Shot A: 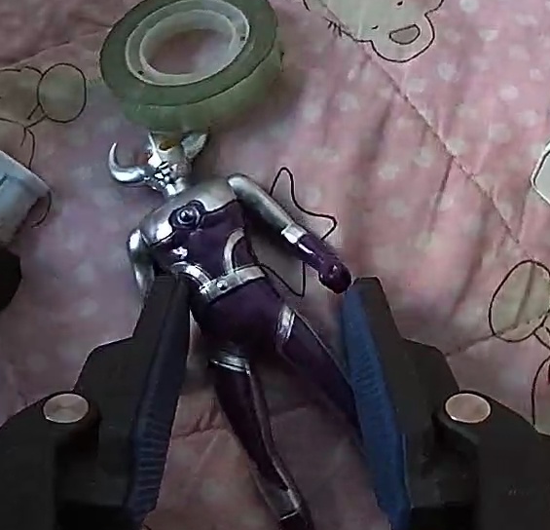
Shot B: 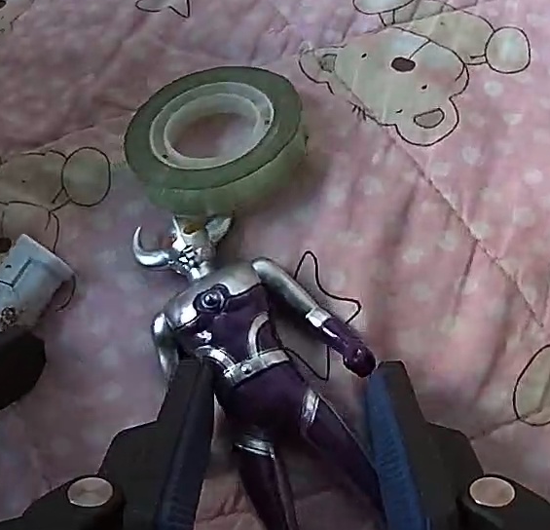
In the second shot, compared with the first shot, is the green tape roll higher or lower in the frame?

lower

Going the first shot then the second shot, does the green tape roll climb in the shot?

no

